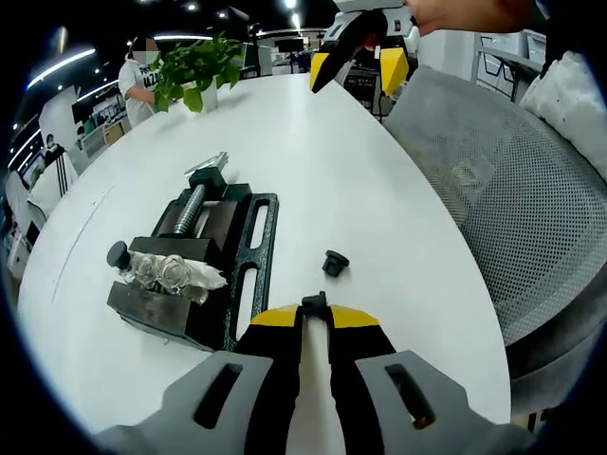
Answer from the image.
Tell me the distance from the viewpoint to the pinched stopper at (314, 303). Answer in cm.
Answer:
Depth: 12.1 centimetres.
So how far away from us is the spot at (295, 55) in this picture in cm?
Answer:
Close to 363.6 centimetres.
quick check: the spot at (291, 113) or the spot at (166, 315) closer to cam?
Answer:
The spot at (166, 315).
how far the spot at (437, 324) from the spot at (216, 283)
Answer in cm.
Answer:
Somewhere around 14.9 centimetres.
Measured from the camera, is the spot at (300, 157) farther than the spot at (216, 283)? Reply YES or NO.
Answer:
YES.
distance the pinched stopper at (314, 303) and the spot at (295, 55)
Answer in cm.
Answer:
Around 538.2 centimetres, point to point.
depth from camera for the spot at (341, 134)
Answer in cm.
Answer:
Close to 32.9 centimetres.
